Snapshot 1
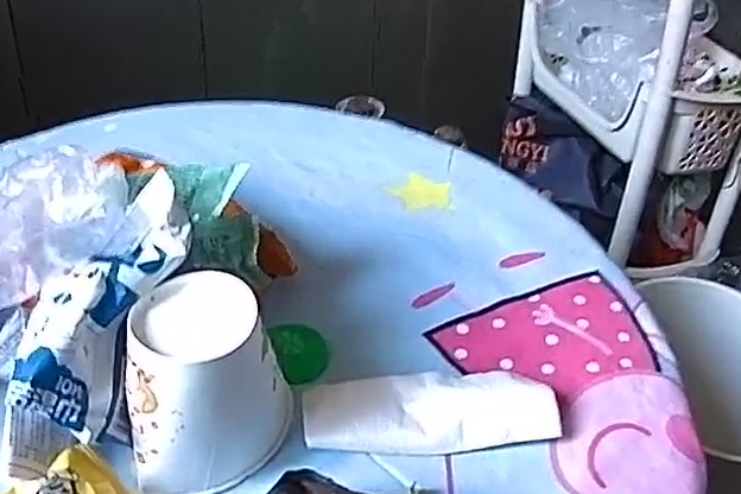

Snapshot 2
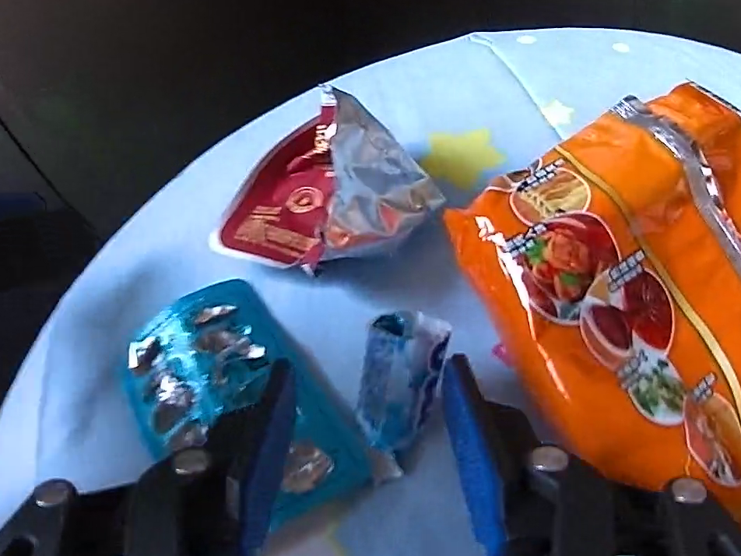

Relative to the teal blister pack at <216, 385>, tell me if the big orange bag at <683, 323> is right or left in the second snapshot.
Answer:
Right.
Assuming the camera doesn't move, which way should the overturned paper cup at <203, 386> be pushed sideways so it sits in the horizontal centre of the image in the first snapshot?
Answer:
Right.
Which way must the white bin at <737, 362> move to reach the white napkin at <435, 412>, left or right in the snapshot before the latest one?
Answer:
Left.
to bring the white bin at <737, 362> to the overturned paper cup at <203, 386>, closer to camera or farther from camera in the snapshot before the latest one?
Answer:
Closer.
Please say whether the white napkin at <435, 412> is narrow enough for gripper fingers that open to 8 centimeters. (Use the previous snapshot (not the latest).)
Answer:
Yes.
